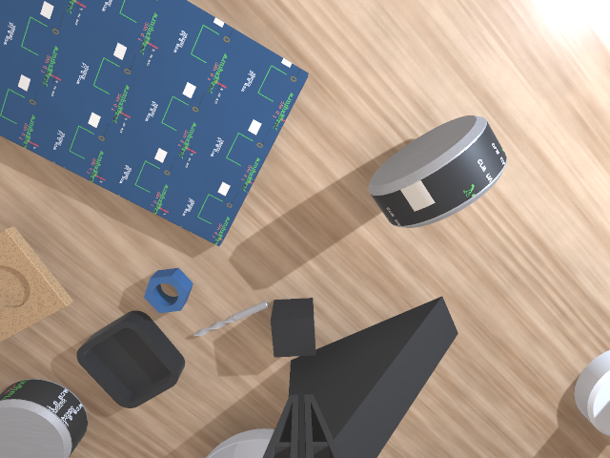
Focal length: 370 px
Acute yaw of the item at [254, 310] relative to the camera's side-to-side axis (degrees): 25 degrees
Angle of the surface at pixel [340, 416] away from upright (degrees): 0 degrees
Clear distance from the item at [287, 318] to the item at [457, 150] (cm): 10 cm
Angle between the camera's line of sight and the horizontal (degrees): 73 degrees
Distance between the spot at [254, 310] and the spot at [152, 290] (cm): 8 cm
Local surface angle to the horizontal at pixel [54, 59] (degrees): 0 degrees
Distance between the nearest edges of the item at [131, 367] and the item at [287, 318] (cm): 9 cm
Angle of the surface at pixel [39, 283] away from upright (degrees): 90 degrees
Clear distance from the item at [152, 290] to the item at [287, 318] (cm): 7 cm
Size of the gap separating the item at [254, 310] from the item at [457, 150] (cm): 13 cm
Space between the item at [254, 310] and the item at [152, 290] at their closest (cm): 3 cm
